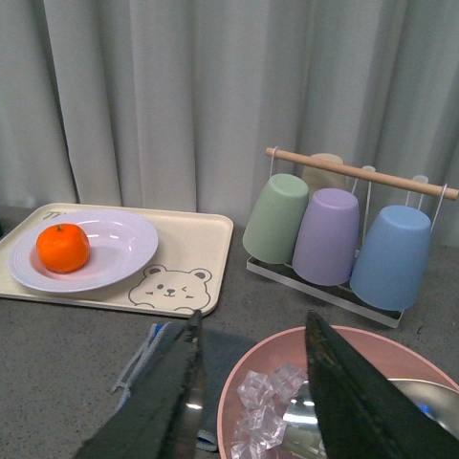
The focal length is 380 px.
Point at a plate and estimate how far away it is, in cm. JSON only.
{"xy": [123, 239], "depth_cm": 66.1}
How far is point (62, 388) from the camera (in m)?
0.409
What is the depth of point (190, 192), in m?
0.708
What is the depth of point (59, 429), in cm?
36.9
